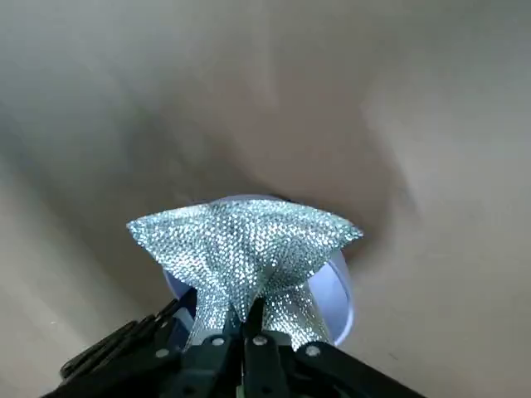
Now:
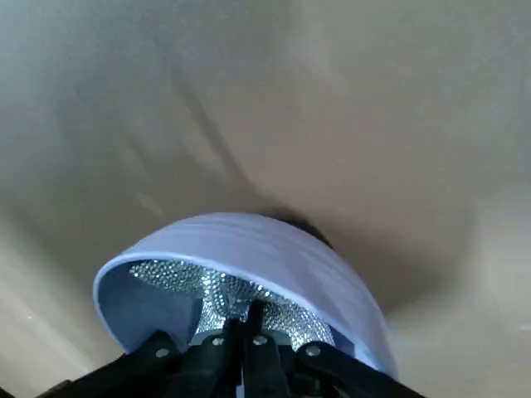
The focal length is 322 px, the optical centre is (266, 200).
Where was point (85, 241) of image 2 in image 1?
[129, 236]
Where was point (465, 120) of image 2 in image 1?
[378, 130]
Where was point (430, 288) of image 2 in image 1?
[377, 236]
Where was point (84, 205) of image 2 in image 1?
[135, 205]
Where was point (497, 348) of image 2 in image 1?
[422, 273]
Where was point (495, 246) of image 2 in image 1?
[407, 201]
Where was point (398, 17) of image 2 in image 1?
[338, 81]
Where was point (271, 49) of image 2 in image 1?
[274, 96]
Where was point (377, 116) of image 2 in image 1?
[333, 130]
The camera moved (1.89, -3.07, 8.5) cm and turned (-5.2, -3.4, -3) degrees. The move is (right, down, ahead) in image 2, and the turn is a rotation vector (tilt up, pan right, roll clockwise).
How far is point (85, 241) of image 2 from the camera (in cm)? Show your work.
Same point in image 1: (129, 236)
Lens distortion: small
Without the rotation = (129, 236) rotated by (5.2, 3.4, 3) degrees = (151, 200)
Parallax in x = 151 - 85 = 66 px
Pixels from centre = 151 - 266 = -115 px
Depth = (focal length · move right - pixels from centre · move ahead) / parallax = (322 · 1.89 - (-115) · 8.5) / 66 = (608.58 - (-977.5)) / 66 = 1586.08 / 66 = 24.0 cm
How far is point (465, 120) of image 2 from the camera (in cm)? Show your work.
Same point in image 1: (378, 130)
Lens distortion: small
Without the rotation = (378, 130) rotated by (5.2, 3.4, 3) degrees = (407, 103)
Parallax in x = 407 - 465 = -58 px
Pixels from centre = 407 - 266 = 141 px
Depth = (focal length · move right - pixels from centre · move ahead) / parallax = (322 · 1.89 - 141 · 8.5) / (-58) = (608.58 - 1198.5) / (-58) = -589.92 / (-58) = 10.2 cm
